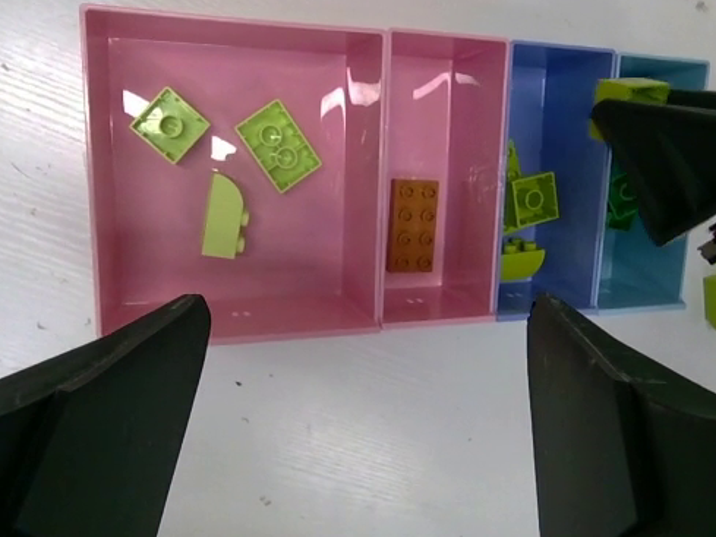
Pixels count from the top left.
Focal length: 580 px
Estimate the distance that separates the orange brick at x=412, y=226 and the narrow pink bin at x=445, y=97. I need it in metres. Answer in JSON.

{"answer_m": 0.091}

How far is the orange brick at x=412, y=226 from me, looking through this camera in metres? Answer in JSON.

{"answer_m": 0.389}

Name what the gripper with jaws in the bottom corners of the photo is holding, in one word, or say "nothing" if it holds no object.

Nothing

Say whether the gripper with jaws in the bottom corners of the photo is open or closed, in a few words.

It is wide open.

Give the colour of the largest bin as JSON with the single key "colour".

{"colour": "pink"}

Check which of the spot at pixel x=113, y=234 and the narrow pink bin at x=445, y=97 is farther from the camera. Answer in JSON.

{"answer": "narrow pink bin at x=445, y=97"}

